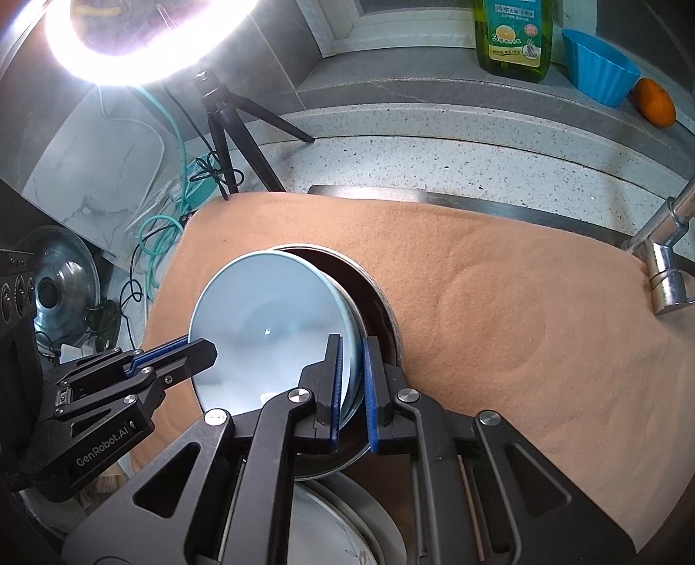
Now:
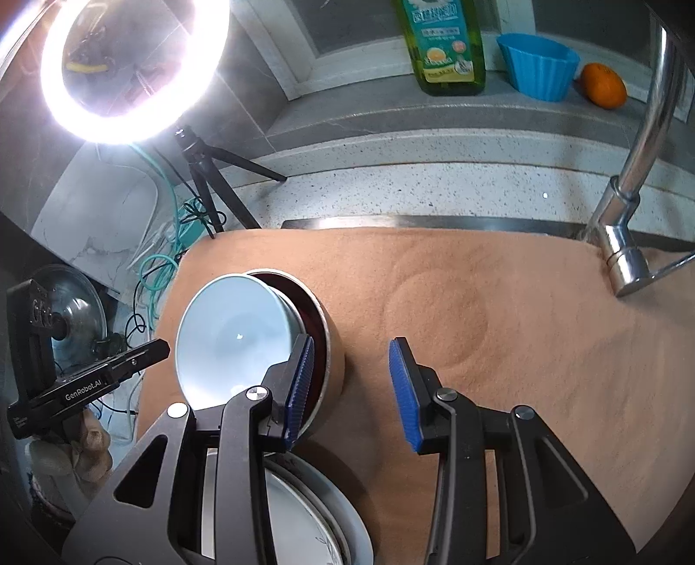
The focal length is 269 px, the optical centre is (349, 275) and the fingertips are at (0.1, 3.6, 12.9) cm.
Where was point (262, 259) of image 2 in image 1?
[288, 228]
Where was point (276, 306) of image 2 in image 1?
[329, 294]
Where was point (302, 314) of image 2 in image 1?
[358, 304]
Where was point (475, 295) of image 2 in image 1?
[535, 295]
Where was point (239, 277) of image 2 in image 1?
[277, 255]
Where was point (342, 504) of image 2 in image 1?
[380, 517]
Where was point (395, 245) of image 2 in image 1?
[451, 229]
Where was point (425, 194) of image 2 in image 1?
[474, 176]
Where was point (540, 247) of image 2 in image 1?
[594, 252]
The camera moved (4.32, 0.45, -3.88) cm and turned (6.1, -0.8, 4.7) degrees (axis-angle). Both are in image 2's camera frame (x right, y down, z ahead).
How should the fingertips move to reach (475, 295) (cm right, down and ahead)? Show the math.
Match in image 1: (535, 295)
Lens distortion: too large to triangulate
Depth ≈ 20.8 cm
Right of the camera ≈ 10.6 cm
Down from the camera ≈ 1.7 cm
Offset = (right, down, depth) − fingertips = (10.6, 1.7, 20.8) − (0.1, 3.6, 12.9) = (10.5, -1.9, 7.9) cm
Would the fingertips close on that exact spot? no
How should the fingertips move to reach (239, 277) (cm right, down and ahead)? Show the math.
Match in image 1: (277, 255)
Lens distortion: too large to triangulate
Depth ≈ 17.2 cm
Right of the camera ≈ -7.5 cm
Down from the camera ≈ 0.1 cm
Offset = (right, down, depth) − fingertips = (-7.5, 0.1, 17.2) − (0.1, 3.6, 12.9) = (-7.6, -3.5, 4.3) cm
Would the fingertips close on that exact spot? no
